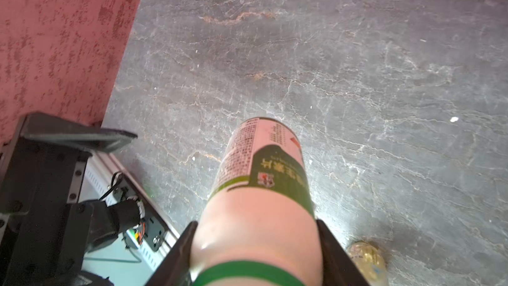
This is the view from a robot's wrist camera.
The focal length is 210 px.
The left/right displacement of the white green-capped bottle at pixel column 264, row 186 relative to the tool tip is 6 mm right.
In this image, the depth of the white green-capped bottle at pixel column 264, row 186 is roughly 81 mm.
